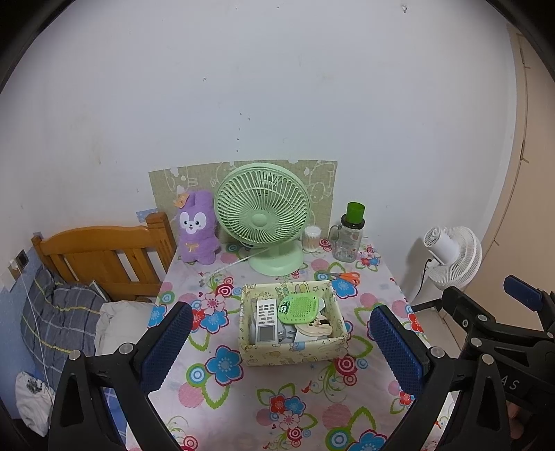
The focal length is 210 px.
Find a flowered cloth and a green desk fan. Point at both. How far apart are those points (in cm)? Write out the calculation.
Flowered cloth: pixel (214, 401), depth ≈ 31.8 cm
Green desk fan: pixel (261, 202), depth ≈ 42.5 cm
Offset across the image ≈ 40.1 cm
Depth offset = 42.5 − 31.8 = 10.7 cm
Straight-line distance = √(offset across the image² + depth offset²) = √(40.1² + 10.7²) = 41.5 cm
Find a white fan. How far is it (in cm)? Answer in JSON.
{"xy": [455, 246], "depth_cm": 64.3}
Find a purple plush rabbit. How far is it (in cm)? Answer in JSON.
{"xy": [199, 243], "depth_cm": 60.4}
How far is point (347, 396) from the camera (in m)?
0.33
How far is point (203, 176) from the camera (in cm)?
59.5
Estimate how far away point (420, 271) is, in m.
0.98
